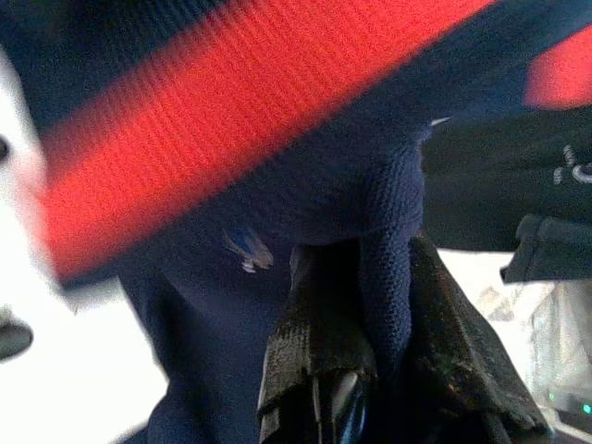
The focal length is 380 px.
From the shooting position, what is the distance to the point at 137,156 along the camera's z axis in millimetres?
63

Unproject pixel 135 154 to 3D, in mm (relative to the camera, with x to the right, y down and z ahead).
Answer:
(-27, -11, 63)

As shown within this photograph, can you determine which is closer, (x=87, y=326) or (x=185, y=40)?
(x=185, y=40)

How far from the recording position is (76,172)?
0.066 metres

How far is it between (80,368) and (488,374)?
782 millimetres

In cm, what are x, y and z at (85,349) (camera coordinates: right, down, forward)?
(-38.3, 23.7, 67.0)

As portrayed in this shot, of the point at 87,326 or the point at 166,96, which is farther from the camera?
the point at 87,326

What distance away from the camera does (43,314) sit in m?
0.639

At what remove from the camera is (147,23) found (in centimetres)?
6.2

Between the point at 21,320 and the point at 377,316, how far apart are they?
29.87 inches

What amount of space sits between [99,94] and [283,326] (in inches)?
2.02

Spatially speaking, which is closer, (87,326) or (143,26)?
(143,26)

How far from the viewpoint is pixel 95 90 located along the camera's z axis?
0.215 feet

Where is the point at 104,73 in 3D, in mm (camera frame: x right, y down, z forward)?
(-34, -25, 65)

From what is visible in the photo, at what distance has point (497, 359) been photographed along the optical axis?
0.188 ft

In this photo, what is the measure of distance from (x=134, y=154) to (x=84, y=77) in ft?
0.061

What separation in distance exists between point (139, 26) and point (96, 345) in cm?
75.3

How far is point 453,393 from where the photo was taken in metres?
0.053

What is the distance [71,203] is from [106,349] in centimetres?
73.6

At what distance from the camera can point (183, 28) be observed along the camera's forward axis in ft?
0.198

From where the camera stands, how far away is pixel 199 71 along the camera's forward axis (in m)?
0.060
